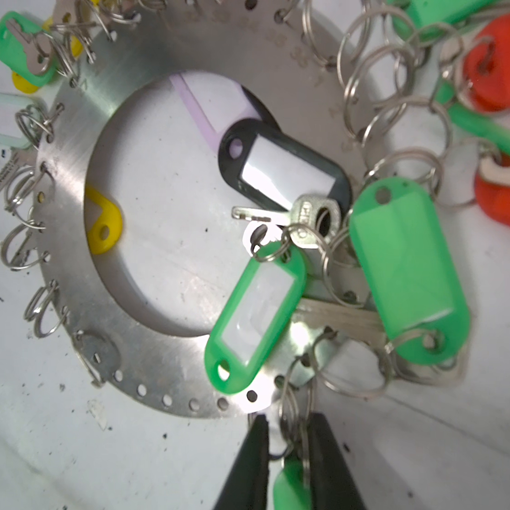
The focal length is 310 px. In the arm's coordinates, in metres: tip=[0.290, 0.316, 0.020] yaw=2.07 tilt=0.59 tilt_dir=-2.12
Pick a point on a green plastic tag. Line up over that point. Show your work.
Green plastic tag: pixel (290, 503)
Going straight down, the gripper lands at: (291, 423)
Offset right in the image ≈ 0.004 m
Offset up in the image ≈ -0.016 m
Image right, in the arm's axes = (cos(yaw), sin(yaw)) = (cos(2.07), sin(2.07)) = (-0.479, 0.878)
Image up, in the arm's axes = (-sin(yaw), cos(yaw)) = (-0.878, -0.479)
Move = offset right × image right + offset up × image up = 0.004 × (-0.479, 0.878) + (-0.016) × (-0.878, -0.479) = (0.012, 0.011) m
Goal = tip + move = (0.290, 0.316) + (0.012, 0.011) = (0.302, 0.327) m
Distance to move = √(0.012² + 0.011²) = 0.016 m
Lined up already (within 0.02 m)? 0.016 < 0.02, so yes
